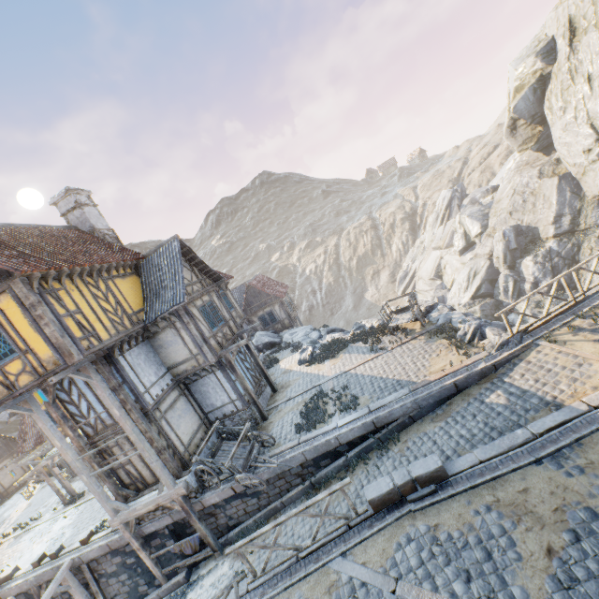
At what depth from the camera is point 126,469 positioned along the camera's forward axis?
12391 mm

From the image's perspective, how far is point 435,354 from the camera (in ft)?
41.2

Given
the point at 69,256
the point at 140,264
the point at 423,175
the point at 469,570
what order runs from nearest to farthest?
1. the point at 469,570
2. the point at 69,256
3. the point at 140,264
4. the point at 423,175

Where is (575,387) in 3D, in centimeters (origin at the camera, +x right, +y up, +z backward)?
(739, -235, -803)

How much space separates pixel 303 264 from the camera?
70625mm

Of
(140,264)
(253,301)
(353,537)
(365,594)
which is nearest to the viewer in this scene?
(365,594)

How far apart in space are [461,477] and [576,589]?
2.52 meters

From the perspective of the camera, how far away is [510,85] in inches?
1142

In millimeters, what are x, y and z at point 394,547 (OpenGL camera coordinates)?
(2083, -5428, -6566)

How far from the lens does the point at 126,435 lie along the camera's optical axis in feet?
39.7

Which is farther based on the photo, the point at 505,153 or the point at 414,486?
the point at 505,153

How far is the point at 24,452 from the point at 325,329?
2699 cm

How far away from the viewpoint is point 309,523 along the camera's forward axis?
10.3 m

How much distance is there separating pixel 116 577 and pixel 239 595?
30.9 feet

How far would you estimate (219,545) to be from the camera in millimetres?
12016

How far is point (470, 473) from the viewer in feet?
23.4

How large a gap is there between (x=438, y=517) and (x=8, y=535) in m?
25.6

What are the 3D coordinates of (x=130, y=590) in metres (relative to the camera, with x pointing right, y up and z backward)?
(-7.07, -12.16, -12.53)

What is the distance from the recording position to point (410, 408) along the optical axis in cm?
1062

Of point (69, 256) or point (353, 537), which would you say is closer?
point (353, 537)

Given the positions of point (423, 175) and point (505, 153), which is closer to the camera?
point (505, 153)

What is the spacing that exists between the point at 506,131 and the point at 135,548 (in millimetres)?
43602

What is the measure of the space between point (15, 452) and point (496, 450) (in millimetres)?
39550
